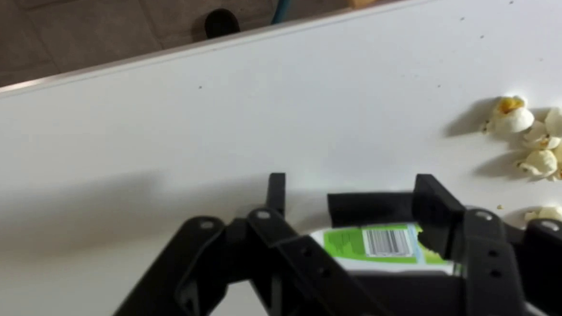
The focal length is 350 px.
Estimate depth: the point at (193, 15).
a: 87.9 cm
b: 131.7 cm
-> a
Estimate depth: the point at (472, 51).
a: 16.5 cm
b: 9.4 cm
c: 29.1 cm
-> a
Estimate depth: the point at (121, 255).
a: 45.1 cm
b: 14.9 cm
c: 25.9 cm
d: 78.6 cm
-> c
